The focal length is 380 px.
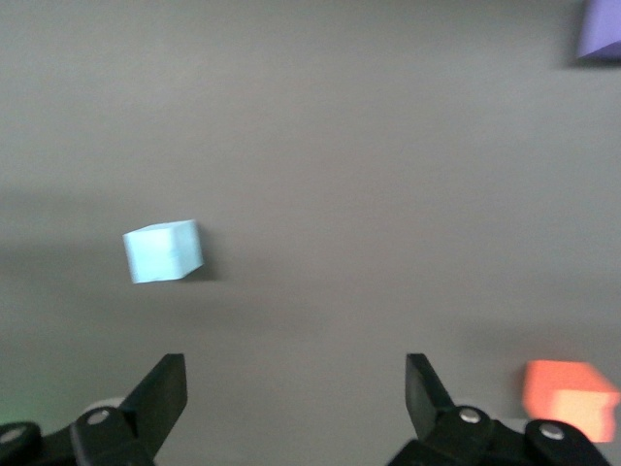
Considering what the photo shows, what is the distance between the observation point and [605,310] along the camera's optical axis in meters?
0.442

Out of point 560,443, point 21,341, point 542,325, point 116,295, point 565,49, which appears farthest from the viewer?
point 21,341

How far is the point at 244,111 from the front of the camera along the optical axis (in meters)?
0.446

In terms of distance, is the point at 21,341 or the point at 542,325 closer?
the point at 542,325

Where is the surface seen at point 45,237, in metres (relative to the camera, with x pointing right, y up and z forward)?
(-0.369, -0.004, 0.512)

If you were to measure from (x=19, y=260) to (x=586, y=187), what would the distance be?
2.408ft

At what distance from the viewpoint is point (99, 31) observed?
44.8cm

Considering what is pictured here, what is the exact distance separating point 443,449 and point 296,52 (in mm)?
427

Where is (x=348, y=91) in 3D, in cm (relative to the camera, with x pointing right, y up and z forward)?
(4.1, 16.3, 42.8)

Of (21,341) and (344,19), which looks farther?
(21,341)

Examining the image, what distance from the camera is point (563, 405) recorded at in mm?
413

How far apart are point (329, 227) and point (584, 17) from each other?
34.7 centimetres

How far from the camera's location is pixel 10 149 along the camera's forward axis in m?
0.492

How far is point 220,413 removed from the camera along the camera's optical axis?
0.534 metres

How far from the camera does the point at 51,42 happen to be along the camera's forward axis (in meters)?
0.457

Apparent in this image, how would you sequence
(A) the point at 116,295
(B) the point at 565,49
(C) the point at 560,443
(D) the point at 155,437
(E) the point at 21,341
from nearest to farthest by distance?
1. (C) the point at 560,443
2. (D) the point at 155,437
3. (B) the point at 565,49
4. (A) the point at 116,295
5. (E) the point at 21,341

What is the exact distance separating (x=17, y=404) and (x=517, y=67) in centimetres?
82.5

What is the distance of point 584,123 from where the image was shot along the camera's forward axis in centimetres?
40.6

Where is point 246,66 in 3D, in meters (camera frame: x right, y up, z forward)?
(-0.077, 0.196, 0.435)

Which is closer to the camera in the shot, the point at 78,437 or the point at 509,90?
the point at 78,437

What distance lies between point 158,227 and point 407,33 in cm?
36.4

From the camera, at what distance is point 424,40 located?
1.339 feet

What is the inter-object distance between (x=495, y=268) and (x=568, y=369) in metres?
0.148
